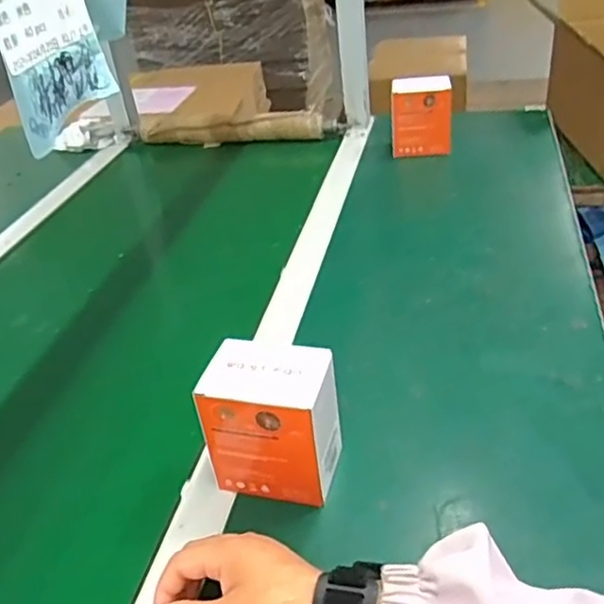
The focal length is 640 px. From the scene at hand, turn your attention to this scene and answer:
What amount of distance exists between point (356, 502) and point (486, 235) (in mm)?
414

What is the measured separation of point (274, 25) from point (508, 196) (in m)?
2.096

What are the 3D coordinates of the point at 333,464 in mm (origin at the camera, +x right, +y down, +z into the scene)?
(25, 126, 497)

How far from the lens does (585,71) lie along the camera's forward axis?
130.4 cm

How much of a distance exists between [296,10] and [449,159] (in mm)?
1923

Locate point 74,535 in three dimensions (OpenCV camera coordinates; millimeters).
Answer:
(-183, 188, 516)

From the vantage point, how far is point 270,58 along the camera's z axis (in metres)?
2.704

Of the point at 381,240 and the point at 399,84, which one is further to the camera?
the point at 399,84

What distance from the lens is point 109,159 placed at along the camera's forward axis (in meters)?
1.184

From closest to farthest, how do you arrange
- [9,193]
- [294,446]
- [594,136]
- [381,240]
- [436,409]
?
[294,446]
[436,409]
[381,240]
[9,193]
[594,136]

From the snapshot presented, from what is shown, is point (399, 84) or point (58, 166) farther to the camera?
point (58, 166)

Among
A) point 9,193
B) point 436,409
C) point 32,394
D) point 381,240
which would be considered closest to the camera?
point 436,409

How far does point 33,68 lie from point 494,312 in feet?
1.658

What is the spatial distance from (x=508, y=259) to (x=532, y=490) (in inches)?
12.65

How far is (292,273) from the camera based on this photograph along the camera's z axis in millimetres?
755

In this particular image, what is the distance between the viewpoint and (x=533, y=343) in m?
0.611

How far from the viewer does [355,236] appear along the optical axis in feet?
2.660

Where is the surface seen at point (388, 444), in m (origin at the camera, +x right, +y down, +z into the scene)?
(0.071, 0.118, 0.527)

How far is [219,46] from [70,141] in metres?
1.709

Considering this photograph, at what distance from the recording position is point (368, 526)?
463 millimetres

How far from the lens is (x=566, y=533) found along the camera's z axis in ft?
1.455

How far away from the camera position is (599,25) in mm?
1694

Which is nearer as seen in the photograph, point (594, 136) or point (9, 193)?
point (9, 193)
